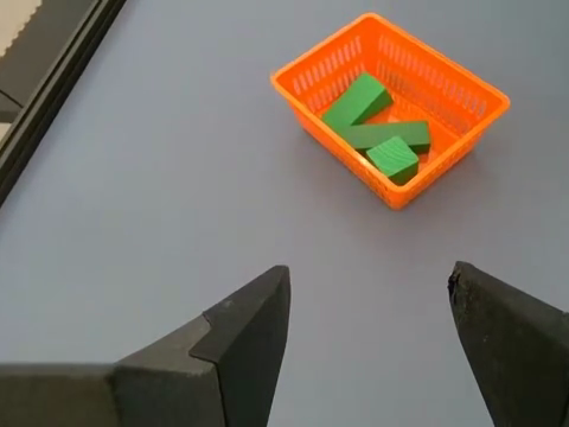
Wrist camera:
Relative to the hand, does the orange tray at (x=464, y=90) fall on the left or right?
right
how far forward must the claw go to be level with the orange tray at (x=464, y=90)
Answer in inches.
8.4
